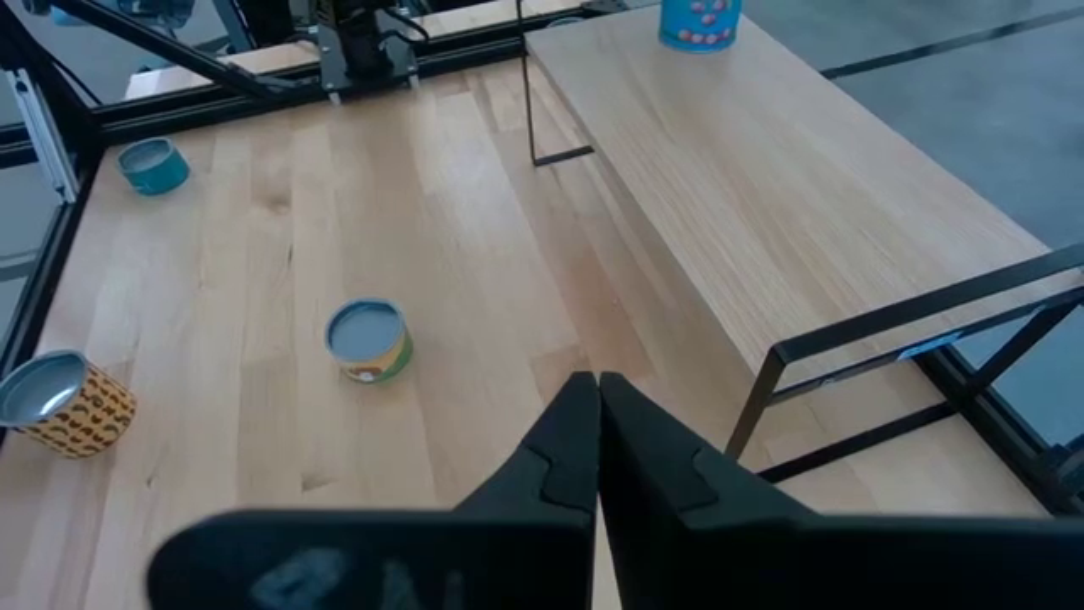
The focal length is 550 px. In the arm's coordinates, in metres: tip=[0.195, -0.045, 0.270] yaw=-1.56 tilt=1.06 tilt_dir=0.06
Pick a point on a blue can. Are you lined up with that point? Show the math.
Blue can: pixel (713, 27)
Where the gripper would land if lowered vertically: below the picture
Offset right in the picture ~ 0.123 m
Offset up in the picture ~ 0.411 m
Picture right, in the arm's axes = (cos(yaw), sin(yaw)) = (cos(-1.56), sin(-1.56)) = (0.011, -1.000)
Picture up, in the arm's axes = (-sin(yaw), cos(yaw)) = (1.000, 0.011)
Move = offset right * picture right + offset up * picture up = 0.123 * (0.011, -1.000) + 0.411 * (1.000, 0.011) = (0.412, -0.118) m
New position = tip + move = (0.195, -0.045) + (0.412, -0.118) = (0.607, -0.163) m
Distance to move = sqrt(0.412**2 + (-0.118)**2) = 0.429 m
Lined up (within 0.02 m)? 0.429 >= 0.02, so no
